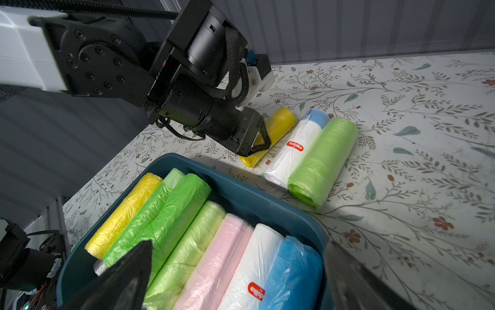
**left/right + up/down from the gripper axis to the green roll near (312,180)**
You'd move 9.4cm to the right and 4.5cm down.

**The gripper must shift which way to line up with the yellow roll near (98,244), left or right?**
Left.

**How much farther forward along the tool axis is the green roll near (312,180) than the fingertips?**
That'd be 12.8cm.

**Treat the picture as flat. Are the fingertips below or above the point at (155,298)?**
The fingertips appear above the point at (155,298) in the picture.

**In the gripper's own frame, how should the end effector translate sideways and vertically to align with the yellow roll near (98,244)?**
Shift 20.6cm to the left and 13.7cm down.

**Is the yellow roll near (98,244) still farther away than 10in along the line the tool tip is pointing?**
Nope

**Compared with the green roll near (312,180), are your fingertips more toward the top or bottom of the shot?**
The fingertips are nearer the bottom of the shot than the green roll near (312,180).

